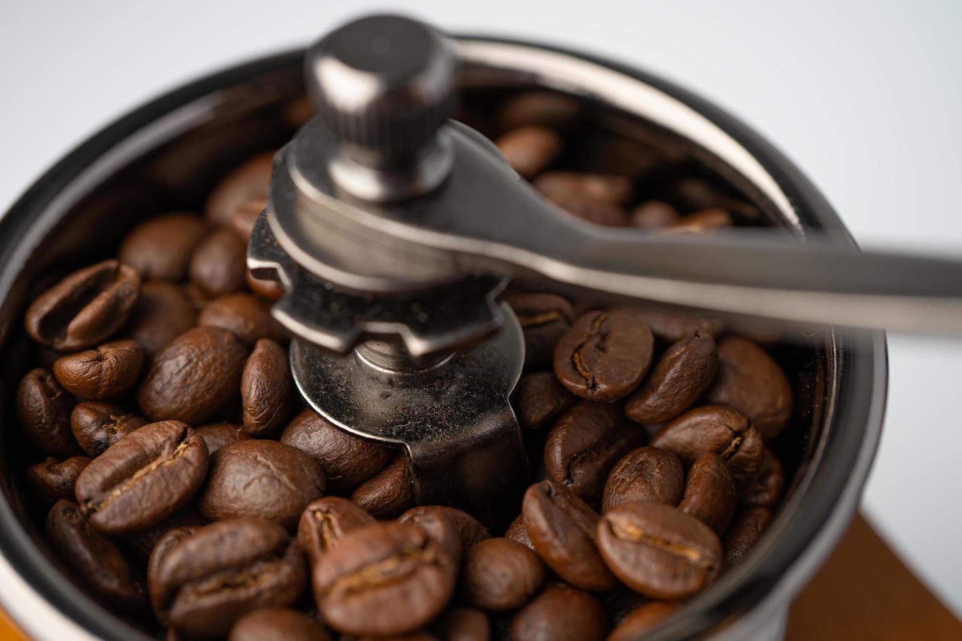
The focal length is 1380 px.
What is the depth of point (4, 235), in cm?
13.0
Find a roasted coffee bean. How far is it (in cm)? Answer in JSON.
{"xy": [142, 477], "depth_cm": 11.9}
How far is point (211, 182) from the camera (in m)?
0.16
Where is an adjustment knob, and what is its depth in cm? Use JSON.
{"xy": [383, 88], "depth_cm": 10.3}
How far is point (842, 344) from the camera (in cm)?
12.2
